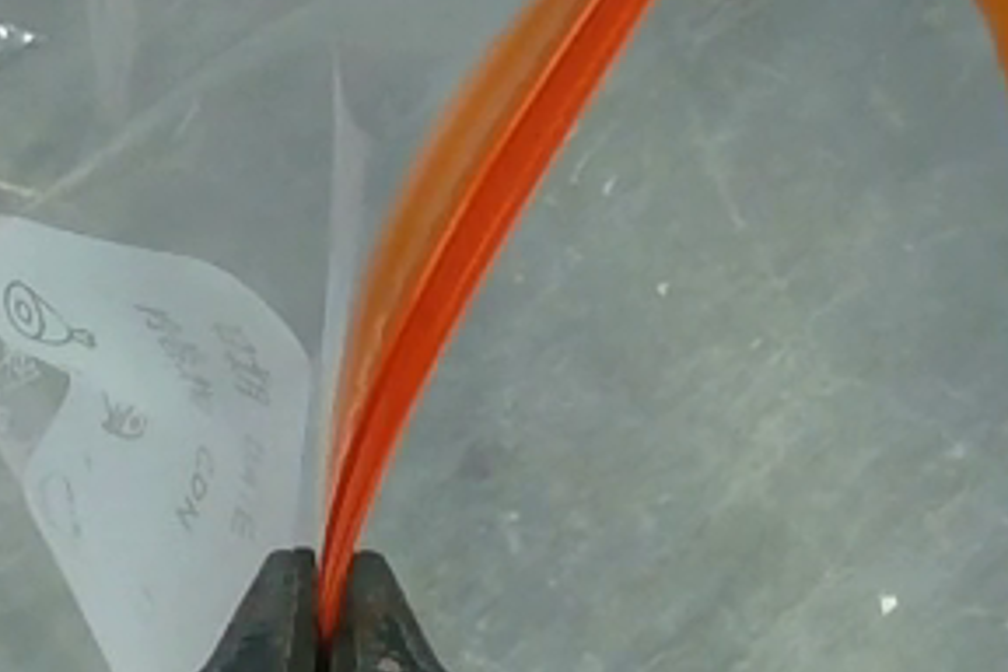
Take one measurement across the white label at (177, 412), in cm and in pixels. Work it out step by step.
True size ≈ 7.4 cm
Opposite edges: (21, 491), (303, 350)
Size in the image = sqrt((303 - 21)^2 + (491 - 350)^2) = 315 px
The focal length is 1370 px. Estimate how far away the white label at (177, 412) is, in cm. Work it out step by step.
Distance = focal length * true size / size in the image = 1370 * 7.4 / 315 = 32.2 cm
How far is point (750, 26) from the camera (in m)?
0.309
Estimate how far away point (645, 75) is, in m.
0.311
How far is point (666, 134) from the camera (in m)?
0.313
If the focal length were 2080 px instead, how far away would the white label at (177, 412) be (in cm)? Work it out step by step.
Distance = focal length * true size / size in the image = 2080 * 7.4 / 315 = 48.9 cm
